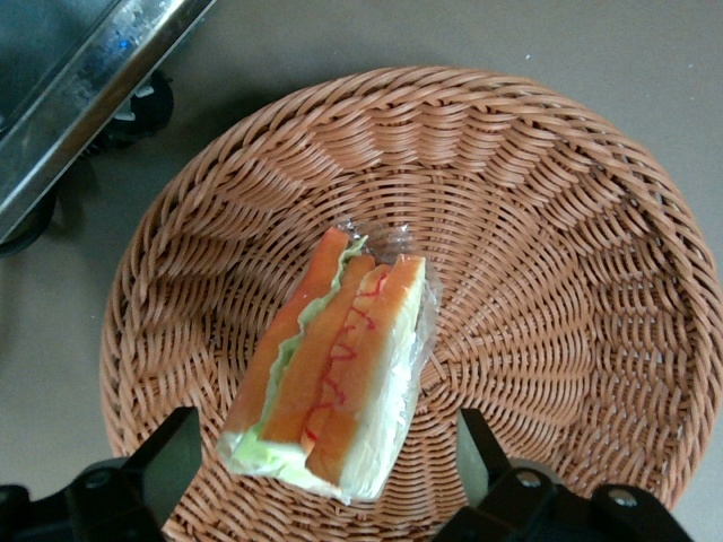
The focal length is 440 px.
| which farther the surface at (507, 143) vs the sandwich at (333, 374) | the surface at (507, 143) |
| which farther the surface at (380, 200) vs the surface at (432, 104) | the surface at (380, 200) |
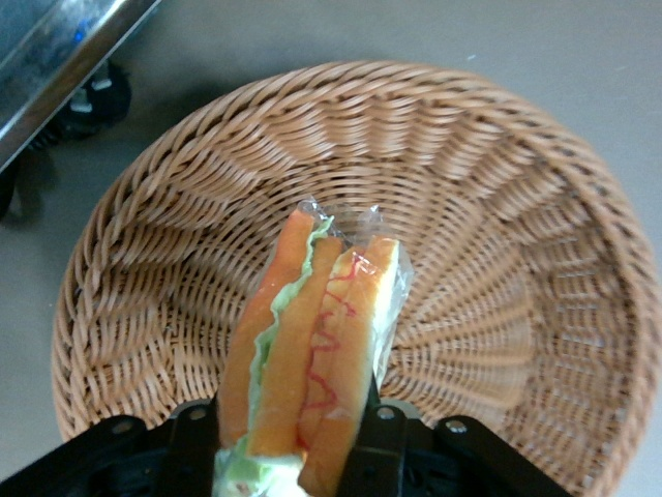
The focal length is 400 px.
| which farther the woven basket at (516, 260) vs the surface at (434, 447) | the woven basket at (516, 260) |
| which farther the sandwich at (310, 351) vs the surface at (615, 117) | the surface at (615, 117) |
